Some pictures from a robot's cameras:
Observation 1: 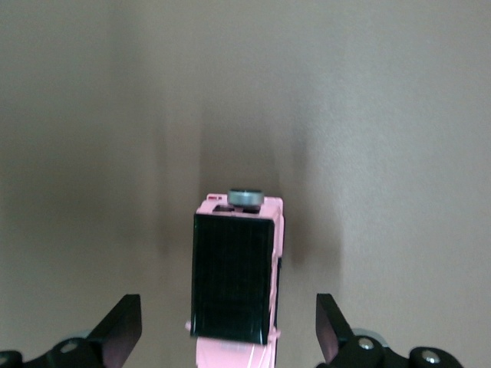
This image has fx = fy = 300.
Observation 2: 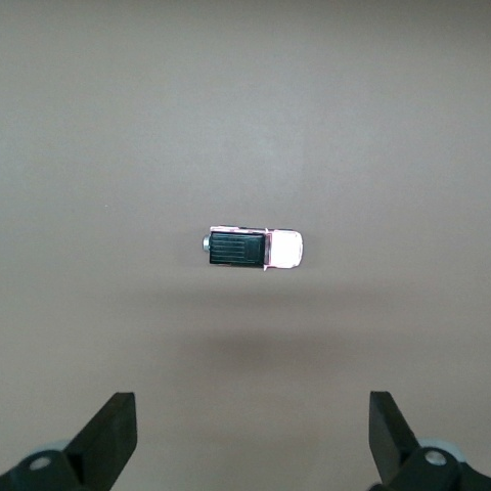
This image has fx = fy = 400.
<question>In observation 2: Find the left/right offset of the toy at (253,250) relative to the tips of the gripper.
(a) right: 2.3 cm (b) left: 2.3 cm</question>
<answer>b</answer>
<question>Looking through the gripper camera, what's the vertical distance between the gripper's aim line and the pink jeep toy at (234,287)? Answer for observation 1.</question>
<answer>up: 1.6 cm</answer>
